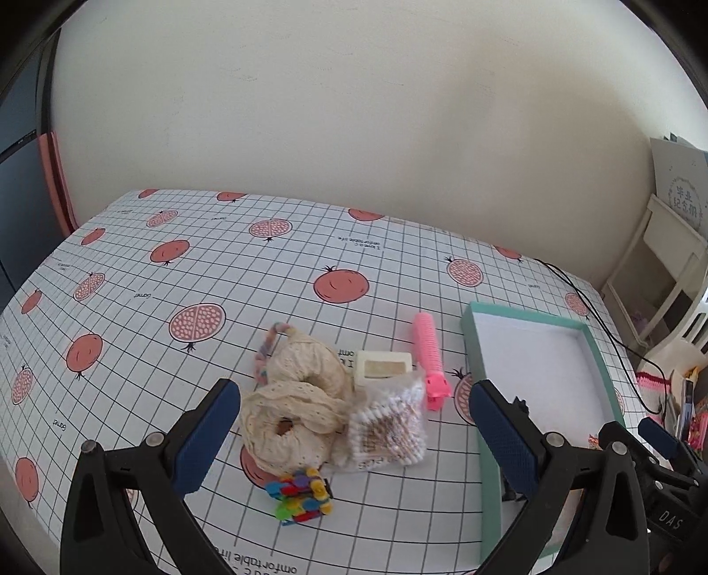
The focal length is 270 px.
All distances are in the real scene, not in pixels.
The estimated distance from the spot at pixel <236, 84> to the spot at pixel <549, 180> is 0.660 m.
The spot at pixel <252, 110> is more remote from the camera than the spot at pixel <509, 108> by 0.096 m.
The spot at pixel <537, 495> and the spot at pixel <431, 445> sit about 0.184 m from each other.
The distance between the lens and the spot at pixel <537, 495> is 0.042 m.
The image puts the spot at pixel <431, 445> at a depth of 0.207 m.
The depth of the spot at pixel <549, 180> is 0.391 m.
